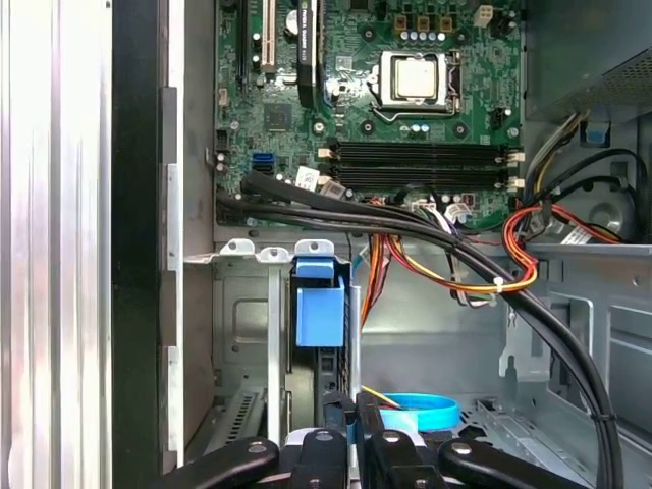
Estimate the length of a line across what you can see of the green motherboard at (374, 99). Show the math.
True size ≈ 24.8 cm
Edge pixels: (215, 99), (521, 99)
Size in pixels = 521 − 215 = 306 px
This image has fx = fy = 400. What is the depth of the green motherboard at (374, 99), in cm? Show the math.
Distance from the camera = focal length × true size / size in pixels = 400 × 24.8 / 306 = 32.4 cm
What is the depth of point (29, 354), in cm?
33.1
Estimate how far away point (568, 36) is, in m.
0.279
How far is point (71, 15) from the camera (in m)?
0.330
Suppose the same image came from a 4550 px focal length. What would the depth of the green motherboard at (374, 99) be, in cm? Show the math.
Distance from the camera = focal length × true size / size in pixels = 4550 × 24.8 / 306 = 368.8 cm
